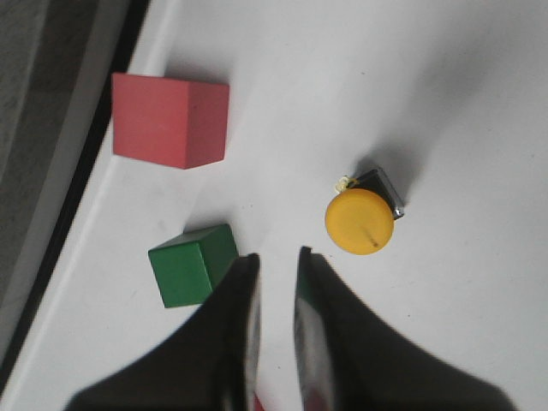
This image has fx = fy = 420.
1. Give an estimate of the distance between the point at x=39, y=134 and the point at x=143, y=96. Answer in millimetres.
81 mm.
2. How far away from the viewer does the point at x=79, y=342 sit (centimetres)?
44.5 cm.
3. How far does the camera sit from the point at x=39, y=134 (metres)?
0.295 m.
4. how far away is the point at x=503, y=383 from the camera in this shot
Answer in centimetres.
28.9 cm.
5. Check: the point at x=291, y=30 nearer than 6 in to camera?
No.
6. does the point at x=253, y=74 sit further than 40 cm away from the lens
No.
